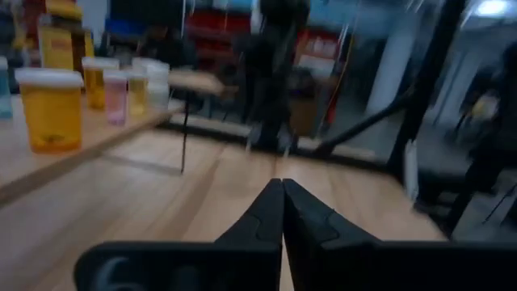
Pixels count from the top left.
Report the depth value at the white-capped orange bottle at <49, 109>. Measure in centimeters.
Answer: 22.7 cm.
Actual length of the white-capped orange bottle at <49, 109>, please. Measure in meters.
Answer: 0.077 m.
